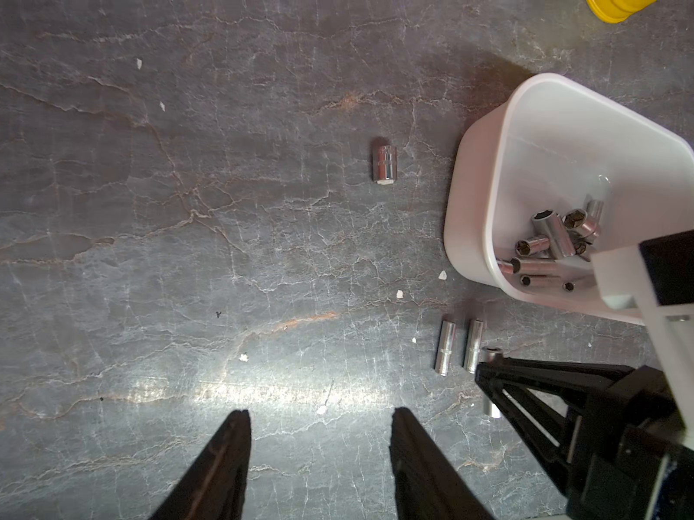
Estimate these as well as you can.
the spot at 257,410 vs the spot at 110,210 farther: spot at 257,410
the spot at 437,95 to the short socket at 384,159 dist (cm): 9.0
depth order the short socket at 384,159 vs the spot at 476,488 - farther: spot at 476,488
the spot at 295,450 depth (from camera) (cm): 24.1
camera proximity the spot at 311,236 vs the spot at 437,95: spot at 311,236
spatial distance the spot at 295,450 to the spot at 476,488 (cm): 20.2
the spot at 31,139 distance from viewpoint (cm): 16.7
